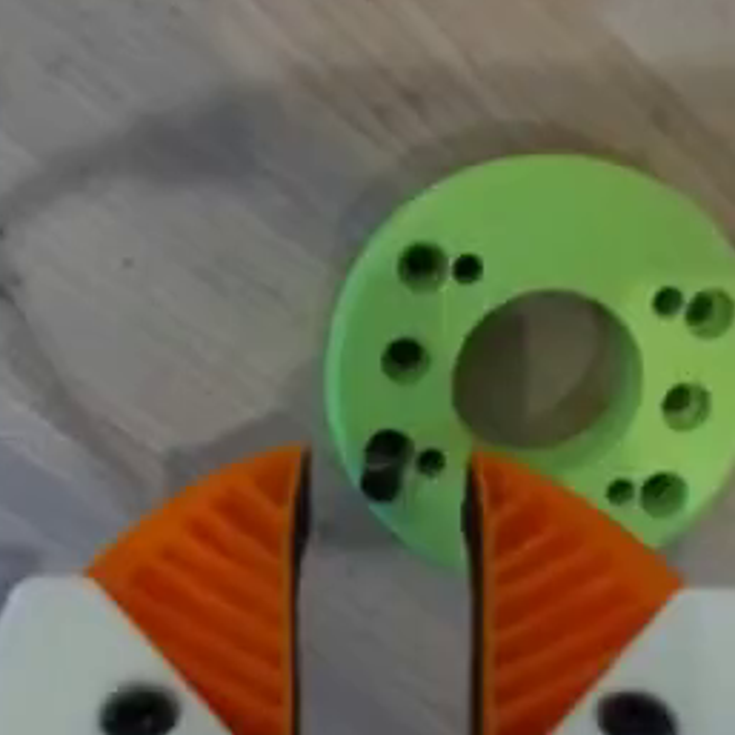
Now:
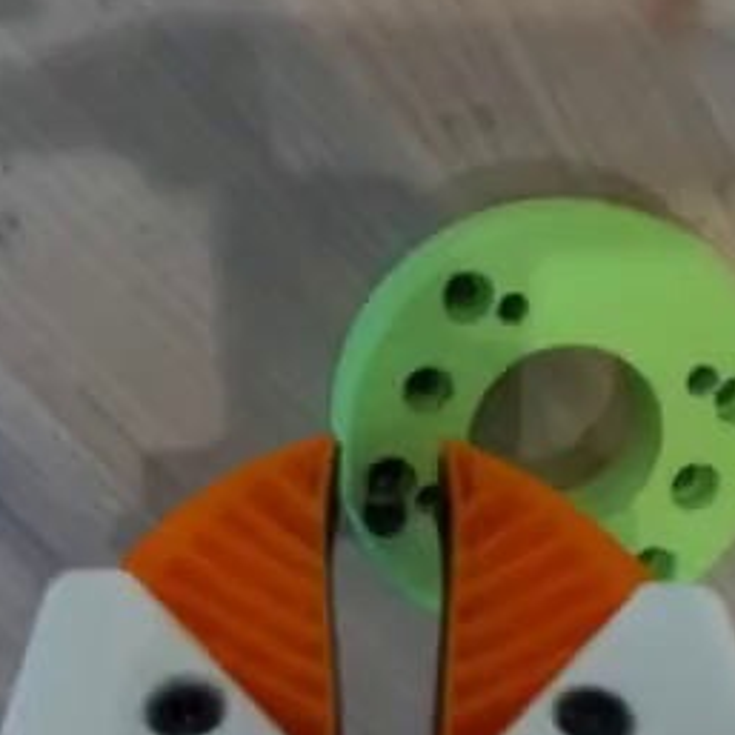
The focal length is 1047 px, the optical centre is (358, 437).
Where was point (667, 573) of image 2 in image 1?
[679, 502]
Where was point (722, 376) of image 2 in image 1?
[686, 294]
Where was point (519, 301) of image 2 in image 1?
[472, 262]
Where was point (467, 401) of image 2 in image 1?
[445, 365]
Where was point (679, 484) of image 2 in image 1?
[672, 407]
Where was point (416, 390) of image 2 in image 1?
[395, 363]
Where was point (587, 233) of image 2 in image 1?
[522, 184]
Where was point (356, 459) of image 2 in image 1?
[350, 437]
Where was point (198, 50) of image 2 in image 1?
[143, 94]
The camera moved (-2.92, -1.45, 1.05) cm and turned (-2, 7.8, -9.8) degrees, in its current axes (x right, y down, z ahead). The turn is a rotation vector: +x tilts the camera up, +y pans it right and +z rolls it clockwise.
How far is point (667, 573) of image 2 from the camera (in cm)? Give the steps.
In image 1: (679, 502)
Lens distortion: small
With the camera's turn undone = (679, 502) rotated by (2, -7.8, 9.8) degrees = (517, 504)
Shift in x = 517 - 667 = -150 px
Pixels from centre = 517 - 358 = 159 px
Depth = (focal length × move right - pixels from centre × move ahead) / shift = (1047 × (-2.92) - 159 × 1.05) / (-150) = (-3057.24 - 166.95) / (-150) = -3224.19 / (-150) = 21.5 cm
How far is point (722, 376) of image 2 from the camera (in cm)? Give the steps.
In image 1: (686, 294)
Lens distortion: small
With the camera's turn undone = (686, 294) rotated by (2, -7.8, 9.8) degrees = (558, 307)
Shift in x = 558 - 722 = -164 px
Pixels from centre = 558 - 358 = 200 px
Depth = (focal length × move right - pixels from centre × move ahead) / shift = (1047 × (-2.92) - 200 × 1.05) / (-164) = (-3057.24 - 210) / (-164) = -3267.24 / (-164) = 19.9 cm
